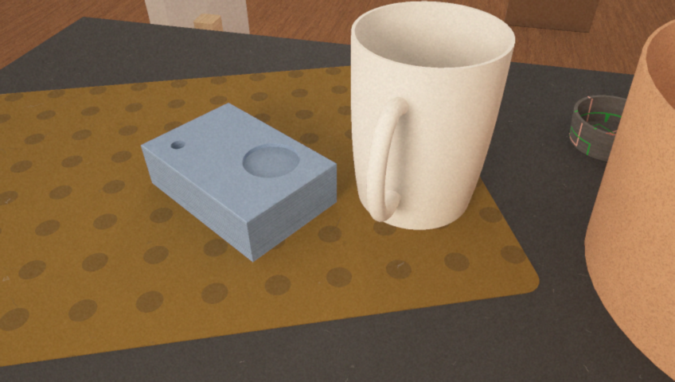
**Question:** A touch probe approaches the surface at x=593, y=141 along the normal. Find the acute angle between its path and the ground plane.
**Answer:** approx. 7 deg

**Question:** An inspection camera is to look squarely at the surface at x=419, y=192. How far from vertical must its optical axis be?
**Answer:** approx. 86 deg

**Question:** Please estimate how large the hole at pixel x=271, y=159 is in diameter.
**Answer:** approx. 4 cm

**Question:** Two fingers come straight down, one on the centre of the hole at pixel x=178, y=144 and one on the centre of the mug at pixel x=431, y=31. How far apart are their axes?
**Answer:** approx. 16 cm

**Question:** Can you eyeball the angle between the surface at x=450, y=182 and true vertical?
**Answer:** approx. 4 deg

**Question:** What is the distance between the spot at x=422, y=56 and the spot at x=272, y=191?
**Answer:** approx. 14 cm

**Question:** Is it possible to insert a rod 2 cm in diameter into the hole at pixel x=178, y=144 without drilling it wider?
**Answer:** no

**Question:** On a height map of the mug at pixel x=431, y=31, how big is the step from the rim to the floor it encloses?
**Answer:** approx. 11 cm

